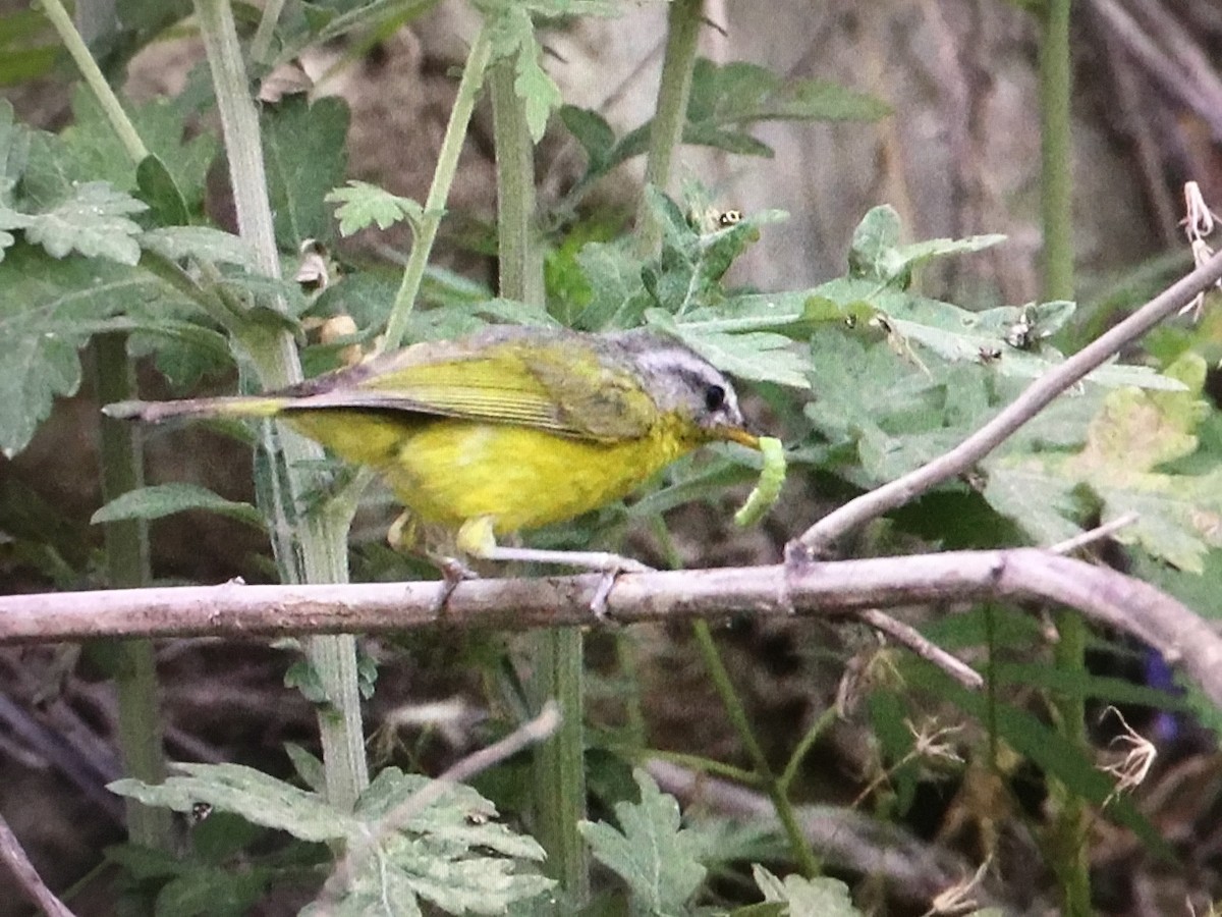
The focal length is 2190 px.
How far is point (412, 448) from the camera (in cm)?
38.0
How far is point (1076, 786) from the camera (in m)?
0.410
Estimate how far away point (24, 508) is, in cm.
44.4
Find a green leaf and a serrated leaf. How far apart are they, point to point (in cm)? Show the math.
Green leaf: at (244, 799), depth ≈ 32.6 cm
Serrated leaf: at (966, 330), depth ≈ 35.0 cm
Gap in the image plane ≈ 13.2 cm
Depth gap = 35.0 - 32.6 = 2.4 cm
Total distance = √(gap in the image plane² + depth gap²) = √(13.2² + 2.4²) = 13.4 cm
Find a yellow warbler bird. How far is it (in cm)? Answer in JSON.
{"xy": [506, 424], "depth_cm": 38.7}
